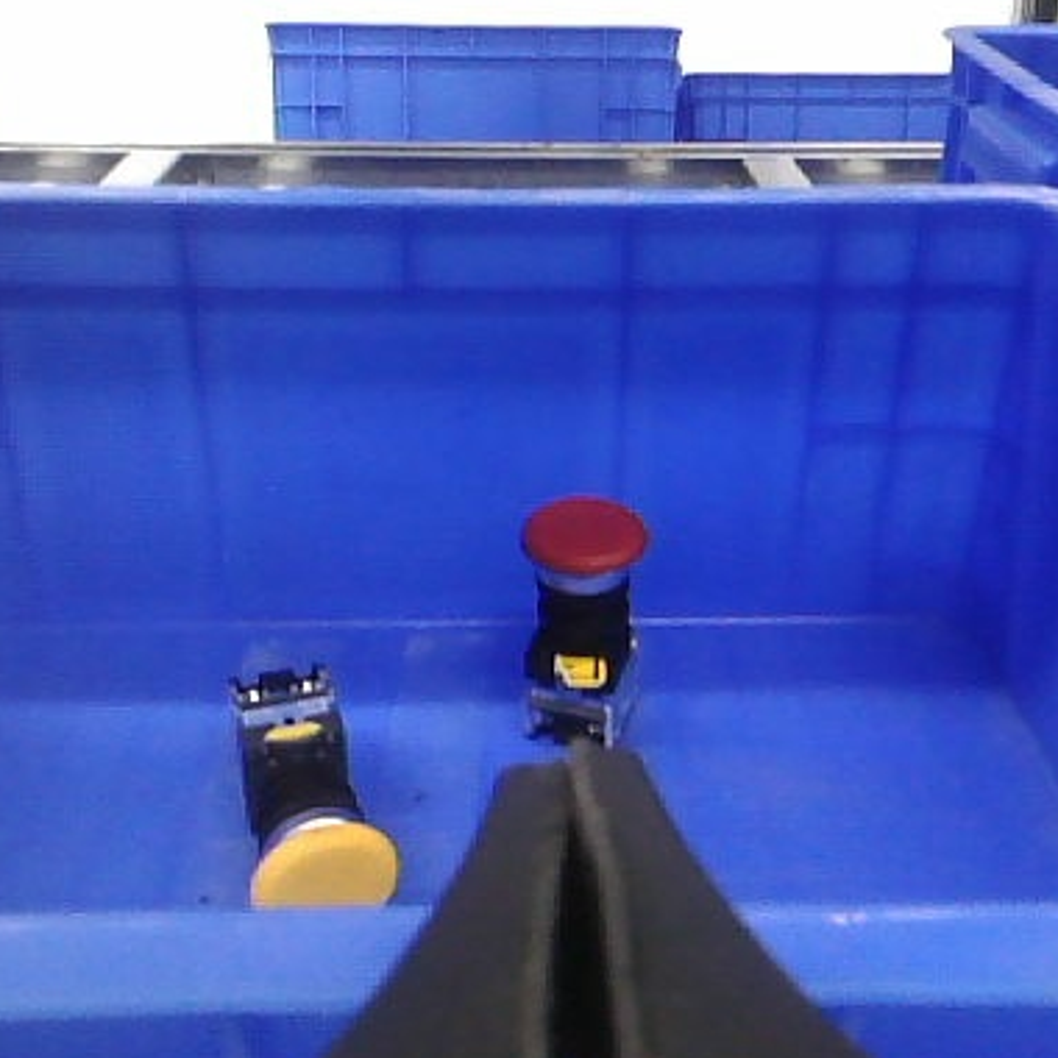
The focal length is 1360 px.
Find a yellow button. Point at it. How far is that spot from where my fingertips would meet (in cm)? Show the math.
Where the fingertips would meet: at (572, 858), depth ≈ 11.7 cm
Yellow button: at (341, 864), depth ≈ 35.9 cm
Forward = object depth - fingertip depth = 35.9 - 11.7 = 24.2 cm
Right of the fingertips ≈ -6.0 cm
Down from the fingertips ≈ 6.7 cm
Distance = √(forward² + right² + down²) = √(24.2² + (-6.0)² + 6.7²) = 25.8 cm
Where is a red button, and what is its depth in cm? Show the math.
Pixel: (583, 538)
Edge pixels: (524, 535), (647, 535)
Size in the image = 647 - 524 = 123 px
True size ≈ 3.6 cm
Depth = focal length × true size / size in the image = 1360 × 3.6 / 123 = 39.8 cm
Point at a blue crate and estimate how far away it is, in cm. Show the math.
Pixel: (352, 84)
Edge pixels: (274, 83), (677, 83)
Size in the image = 677 - 274 = 403 px
True size ≈ 36.8 cm
Depth = focal length × true size / size in the image = 1360 × 36.8 / 403 = 124.2 cm
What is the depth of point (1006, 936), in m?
0.153
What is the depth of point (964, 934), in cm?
15.3
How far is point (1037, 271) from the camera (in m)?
0.415
